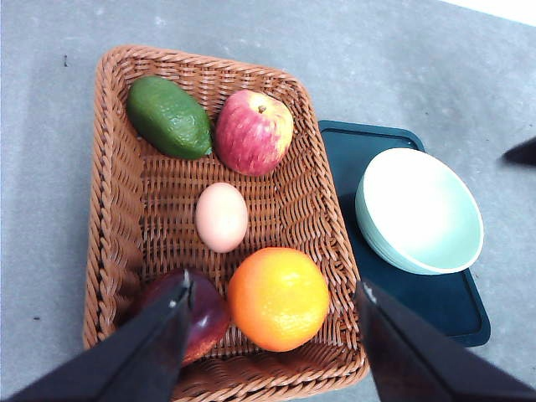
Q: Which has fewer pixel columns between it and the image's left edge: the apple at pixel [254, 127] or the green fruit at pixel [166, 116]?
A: the green fruit
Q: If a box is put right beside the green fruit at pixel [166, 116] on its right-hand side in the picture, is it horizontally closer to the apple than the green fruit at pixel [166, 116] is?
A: yes
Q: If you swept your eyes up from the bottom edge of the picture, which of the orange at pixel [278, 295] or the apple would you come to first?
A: the orange
